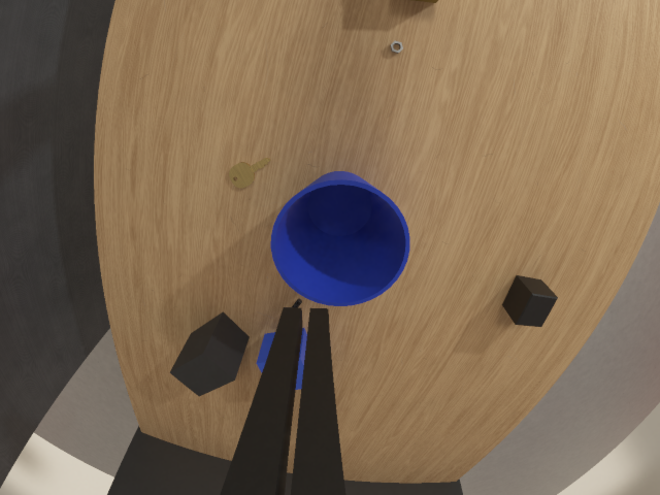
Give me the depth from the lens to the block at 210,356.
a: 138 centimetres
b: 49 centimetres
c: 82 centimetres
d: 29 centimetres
d

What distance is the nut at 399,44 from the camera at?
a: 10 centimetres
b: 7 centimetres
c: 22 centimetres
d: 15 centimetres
c

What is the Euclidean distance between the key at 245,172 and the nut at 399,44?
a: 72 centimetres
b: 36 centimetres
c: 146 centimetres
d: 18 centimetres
d

